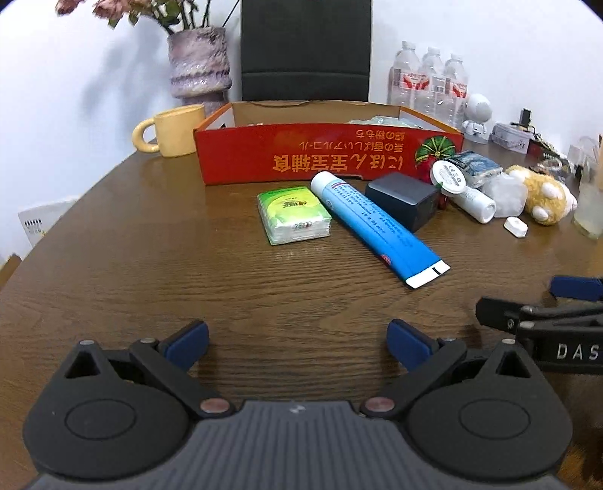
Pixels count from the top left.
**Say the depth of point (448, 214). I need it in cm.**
27

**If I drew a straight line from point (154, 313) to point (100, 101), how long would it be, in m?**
0.73

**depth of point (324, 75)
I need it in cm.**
47

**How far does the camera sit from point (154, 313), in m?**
0.17

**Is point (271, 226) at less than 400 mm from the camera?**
yes

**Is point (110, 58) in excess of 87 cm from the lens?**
no

